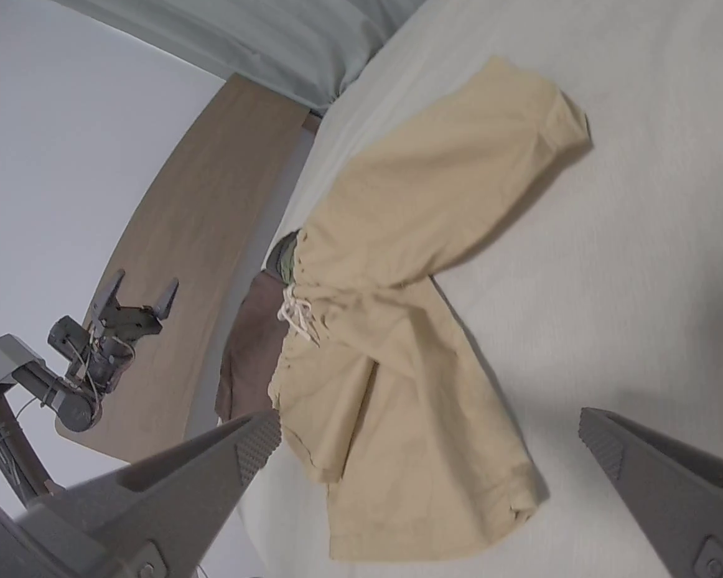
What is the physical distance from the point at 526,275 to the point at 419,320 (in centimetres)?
9.0

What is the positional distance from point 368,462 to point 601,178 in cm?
26.7

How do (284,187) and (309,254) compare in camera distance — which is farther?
(284,187)

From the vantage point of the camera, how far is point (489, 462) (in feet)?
0.512

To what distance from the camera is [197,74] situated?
1.236m

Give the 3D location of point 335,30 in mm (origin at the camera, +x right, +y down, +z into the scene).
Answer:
(-142, -956, 1002)

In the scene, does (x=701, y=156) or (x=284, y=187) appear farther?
(x=284, y=187)

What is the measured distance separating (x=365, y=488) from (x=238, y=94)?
4.872 feet

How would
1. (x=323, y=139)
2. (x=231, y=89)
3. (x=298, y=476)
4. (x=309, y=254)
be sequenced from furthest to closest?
(x=231, y=89)
(x=323, y=139)
(x=309, y=254)
(x=298, y=476)

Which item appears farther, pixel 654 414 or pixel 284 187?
pixel 284 187

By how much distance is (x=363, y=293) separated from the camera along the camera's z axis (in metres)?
0.338

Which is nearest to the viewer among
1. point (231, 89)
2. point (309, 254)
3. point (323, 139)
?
point (309, 254)

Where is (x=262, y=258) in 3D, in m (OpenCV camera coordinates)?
(-0.352, -0.103, 1.148)

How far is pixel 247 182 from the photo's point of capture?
1177 mm

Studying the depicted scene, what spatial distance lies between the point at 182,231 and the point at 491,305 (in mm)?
1106

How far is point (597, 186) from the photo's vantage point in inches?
5.47

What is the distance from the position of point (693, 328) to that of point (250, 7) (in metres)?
1.505

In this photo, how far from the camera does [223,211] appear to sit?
111.1cm

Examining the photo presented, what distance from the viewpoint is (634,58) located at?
125 mm

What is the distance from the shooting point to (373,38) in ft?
3.237

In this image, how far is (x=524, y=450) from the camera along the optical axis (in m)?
0.140

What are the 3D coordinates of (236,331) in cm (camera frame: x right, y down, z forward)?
(-24.9, 8.5, 64.0)

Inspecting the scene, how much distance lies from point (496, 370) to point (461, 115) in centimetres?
20.5
